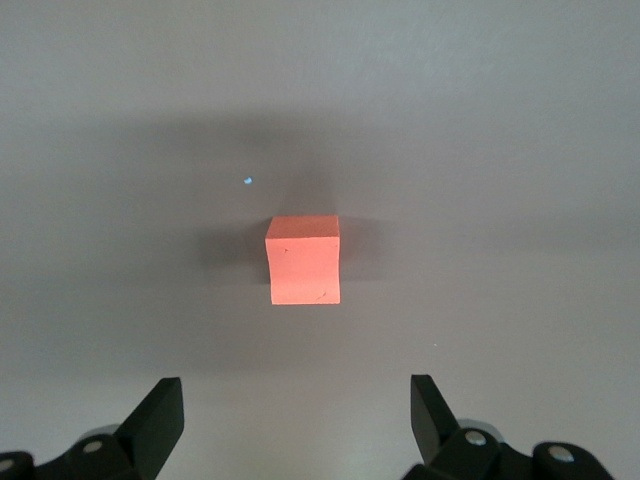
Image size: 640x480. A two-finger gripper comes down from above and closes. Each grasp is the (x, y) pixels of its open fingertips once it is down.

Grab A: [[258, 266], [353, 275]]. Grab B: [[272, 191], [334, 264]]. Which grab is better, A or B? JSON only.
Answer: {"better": "A", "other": "finger_hits_object"}

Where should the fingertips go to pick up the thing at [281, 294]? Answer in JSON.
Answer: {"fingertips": [[261, 259], [350, 256]]}

